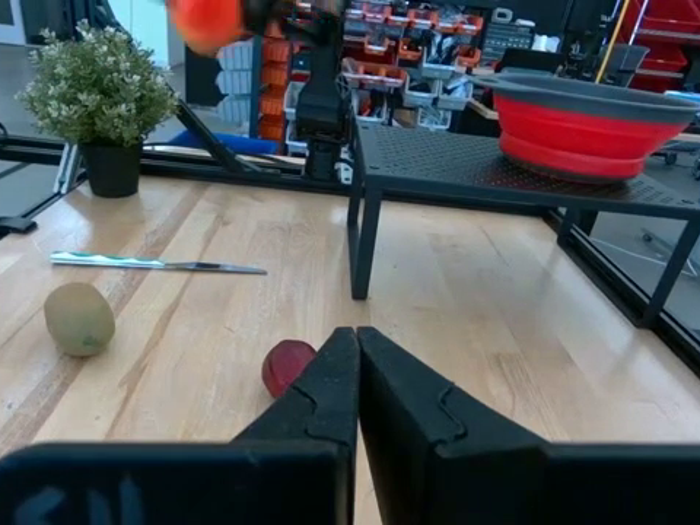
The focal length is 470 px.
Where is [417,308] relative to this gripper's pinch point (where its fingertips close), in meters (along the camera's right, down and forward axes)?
(0.069, 0.029, 0.389)

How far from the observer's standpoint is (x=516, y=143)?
494 millimetres

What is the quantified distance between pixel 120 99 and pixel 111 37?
79mm

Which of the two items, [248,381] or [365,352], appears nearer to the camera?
[365,352]

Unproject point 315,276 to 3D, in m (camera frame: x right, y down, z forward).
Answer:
(-0.040, 0.016, 0.526)

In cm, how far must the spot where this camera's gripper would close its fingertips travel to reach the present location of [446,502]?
5.7

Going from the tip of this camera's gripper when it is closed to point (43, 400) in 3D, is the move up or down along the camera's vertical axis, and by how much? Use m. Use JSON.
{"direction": "down", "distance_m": 0.080}

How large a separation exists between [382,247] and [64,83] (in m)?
0.43

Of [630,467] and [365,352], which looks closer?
[630,467]

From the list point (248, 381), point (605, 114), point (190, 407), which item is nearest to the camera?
point (190, 407)

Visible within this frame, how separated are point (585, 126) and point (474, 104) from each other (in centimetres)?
189.5

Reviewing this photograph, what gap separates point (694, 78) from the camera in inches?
168.37

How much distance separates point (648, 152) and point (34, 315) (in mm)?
586

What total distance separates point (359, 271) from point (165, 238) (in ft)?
0.81

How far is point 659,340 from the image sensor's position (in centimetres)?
50.9

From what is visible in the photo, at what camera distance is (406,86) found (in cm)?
219.2

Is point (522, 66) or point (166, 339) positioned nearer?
point (166, 339)

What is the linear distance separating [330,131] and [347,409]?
0.69 metres

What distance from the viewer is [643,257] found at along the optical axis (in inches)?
114.19

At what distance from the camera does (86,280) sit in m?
0.45

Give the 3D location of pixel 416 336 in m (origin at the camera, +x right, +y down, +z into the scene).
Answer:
(0.062, 0.070, 0.456)

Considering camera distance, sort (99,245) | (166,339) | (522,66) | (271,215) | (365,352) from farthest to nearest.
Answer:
(522,66) > (271,215) > (99,245) > (166,339) > (365,352)

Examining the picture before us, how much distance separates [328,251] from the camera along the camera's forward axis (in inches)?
23.05

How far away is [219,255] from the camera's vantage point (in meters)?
0.54

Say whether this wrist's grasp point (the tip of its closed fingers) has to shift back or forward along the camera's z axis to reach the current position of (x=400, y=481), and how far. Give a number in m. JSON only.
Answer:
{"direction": "back", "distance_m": 0.039}

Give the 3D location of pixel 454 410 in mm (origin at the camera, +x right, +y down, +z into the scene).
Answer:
(14, 21, 67)

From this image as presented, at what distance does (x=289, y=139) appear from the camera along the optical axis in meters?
2.29
